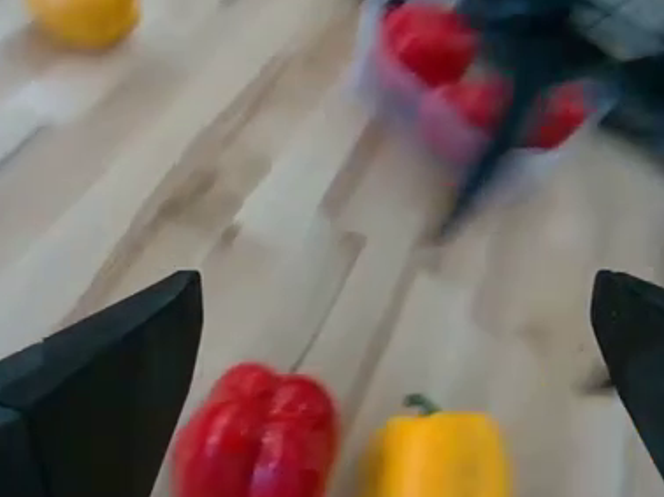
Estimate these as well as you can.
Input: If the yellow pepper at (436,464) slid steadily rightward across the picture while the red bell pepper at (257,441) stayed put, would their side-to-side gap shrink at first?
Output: no
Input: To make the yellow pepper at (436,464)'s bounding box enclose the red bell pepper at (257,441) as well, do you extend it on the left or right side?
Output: left
